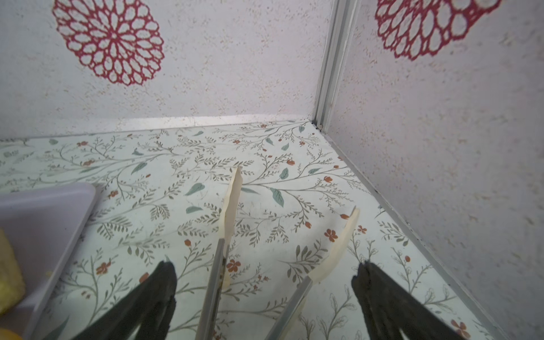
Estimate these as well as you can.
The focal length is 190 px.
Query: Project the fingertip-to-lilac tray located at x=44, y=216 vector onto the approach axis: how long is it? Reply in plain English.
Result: Still 130mm.
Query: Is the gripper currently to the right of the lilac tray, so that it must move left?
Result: Yes.
